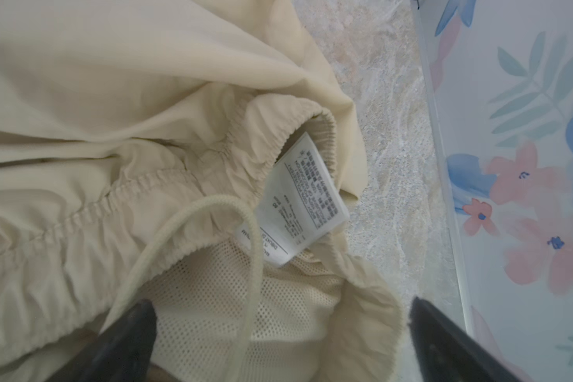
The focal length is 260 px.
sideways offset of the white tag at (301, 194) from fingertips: Right: 1.0 cm
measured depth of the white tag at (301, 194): 12.9 cm
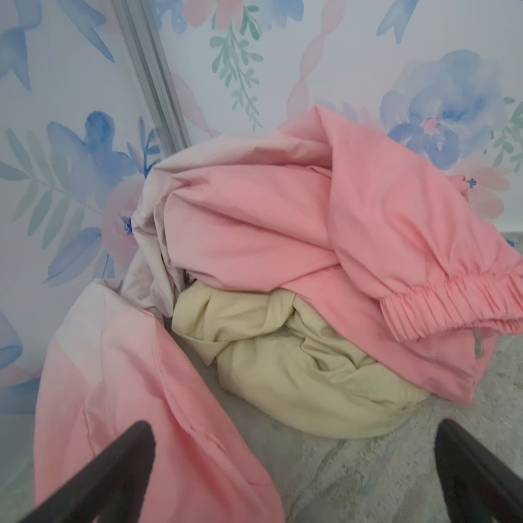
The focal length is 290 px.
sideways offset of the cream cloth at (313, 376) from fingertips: Right: 1.6 cm
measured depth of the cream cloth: 22.5 cm
